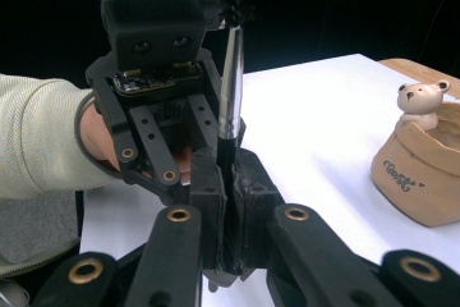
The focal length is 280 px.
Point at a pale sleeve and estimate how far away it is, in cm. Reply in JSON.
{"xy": [7, 155], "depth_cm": 23.5}
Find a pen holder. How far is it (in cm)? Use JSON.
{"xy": [421, 161], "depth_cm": 21.0}
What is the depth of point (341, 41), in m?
1.224
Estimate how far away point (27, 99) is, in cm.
23.3
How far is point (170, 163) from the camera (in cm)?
12.9
